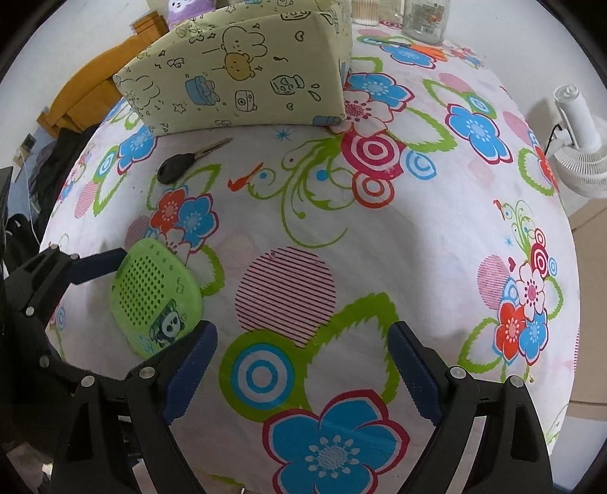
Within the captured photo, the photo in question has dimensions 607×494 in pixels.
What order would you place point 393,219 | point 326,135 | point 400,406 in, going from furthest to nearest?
1. point 326,135
2. point 393,219
3. point 400,406

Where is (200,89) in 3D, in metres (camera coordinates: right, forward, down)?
(-0.079, 0.134, -0.133)

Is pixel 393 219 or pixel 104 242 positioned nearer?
pixel 393 219

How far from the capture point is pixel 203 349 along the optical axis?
0.093 metres

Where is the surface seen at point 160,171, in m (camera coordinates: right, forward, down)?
(-0.129, 0.174, -0.081)

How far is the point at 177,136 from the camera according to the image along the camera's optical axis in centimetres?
19.1

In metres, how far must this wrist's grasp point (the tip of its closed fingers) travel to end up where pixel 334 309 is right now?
0.019

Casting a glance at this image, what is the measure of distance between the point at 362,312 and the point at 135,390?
0.115 metres

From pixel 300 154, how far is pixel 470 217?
0.439 feet

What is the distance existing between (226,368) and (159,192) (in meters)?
0.155

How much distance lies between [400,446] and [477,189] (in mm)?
188

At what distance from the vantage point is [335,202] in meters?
0.147

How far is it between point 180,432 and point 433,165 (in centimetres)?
26.8

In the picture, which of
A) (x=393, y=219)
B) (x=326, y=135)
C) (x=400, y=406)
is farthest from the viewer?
(x=326, y=135)

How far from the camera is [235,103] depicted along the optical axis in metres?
0.149

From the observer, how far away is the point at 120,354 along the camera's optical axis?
0.435 ft

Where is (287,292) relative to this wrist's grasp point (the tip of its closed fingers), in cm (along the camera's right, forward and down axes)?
(-0.9, 0.4, -1.8)

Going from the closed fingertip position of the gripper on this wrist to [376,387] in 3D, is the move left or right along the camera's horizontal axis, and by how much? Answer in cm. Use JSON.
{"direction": "right", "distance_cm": 4.0}

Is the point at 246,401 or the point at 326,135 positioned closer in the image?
the point at 246,401

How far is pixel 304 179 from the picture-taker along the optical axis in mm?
155

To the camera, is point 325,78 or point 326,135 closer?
point 325,78

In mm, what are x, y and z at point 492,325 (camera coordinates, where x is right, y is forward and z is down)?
(125, 110, 43)

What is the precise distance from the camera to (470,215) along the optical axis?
0.133m

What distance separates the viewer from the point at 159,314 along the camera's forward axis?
130mm

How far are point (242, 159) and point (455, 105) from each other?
22.9 centimetres

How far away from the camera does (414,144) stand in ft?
0.509

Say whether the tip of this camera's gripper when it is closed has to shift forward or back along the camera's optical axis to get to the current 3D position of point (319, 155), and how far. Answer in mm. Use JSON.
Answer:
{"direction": "forward", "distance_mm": 30}
